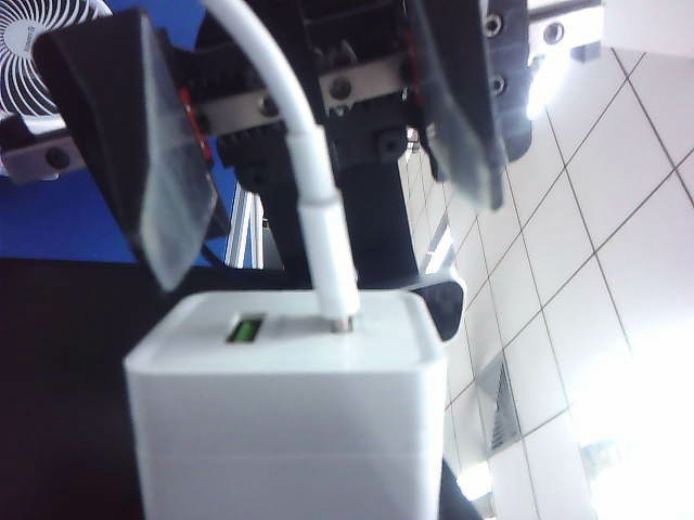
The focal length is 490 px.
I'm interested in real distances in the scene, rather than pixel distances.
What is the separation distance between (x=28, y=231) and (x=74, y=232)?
5.6cm

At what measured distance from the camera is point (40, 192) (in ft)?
2.30

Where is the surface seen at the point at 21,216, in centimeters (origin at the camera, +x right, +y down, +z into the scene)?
(-45.1, -5.7, 67.2)

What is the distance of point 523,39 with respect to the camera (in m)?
0.15

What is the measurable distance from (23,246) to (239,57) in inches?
25.38

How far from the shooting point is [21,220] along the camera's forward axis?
0.67 meters

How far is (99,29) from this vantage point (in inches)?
4.25

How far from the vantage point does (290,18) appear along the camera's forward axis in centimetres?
13.9

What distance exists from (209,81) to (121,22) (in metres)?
0.03

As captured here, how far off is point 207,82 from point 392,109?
2.13 inches

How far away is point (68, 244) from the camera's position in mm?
659

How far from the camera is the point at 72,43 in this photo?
106mm

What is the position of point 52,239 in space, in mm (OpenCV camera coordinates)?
(-399, -25, 659)

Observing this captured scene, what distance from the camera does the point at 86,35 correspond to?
107 millimetres

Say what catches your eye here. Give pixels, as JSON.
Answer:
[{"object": "Type-C charging cable", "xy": [315, 206]}]
